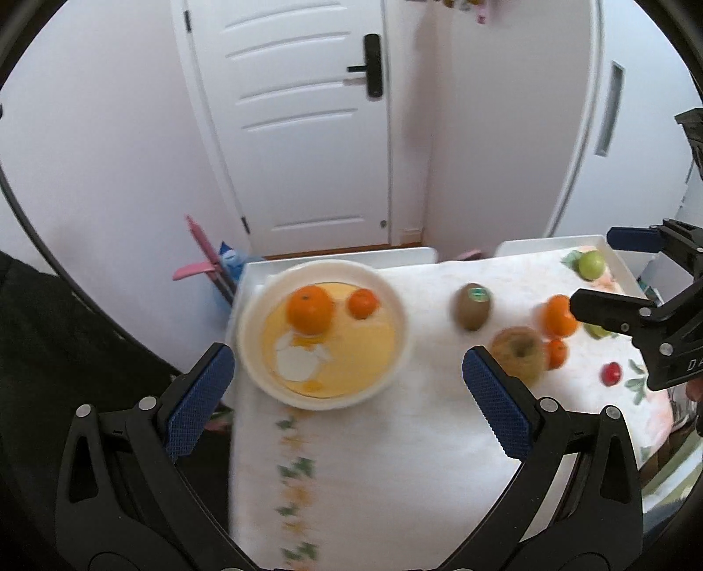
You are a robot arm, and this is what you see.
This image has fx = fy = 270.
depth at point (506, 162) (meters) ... 0.55
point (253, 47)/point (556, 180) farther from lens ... point (253, 47)
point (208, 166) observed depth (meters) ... 1.01
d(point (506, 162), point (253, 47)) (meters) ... 0.95
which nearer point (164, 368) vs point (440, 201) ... point (164, 368)
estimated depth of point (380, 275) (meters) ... 0.33
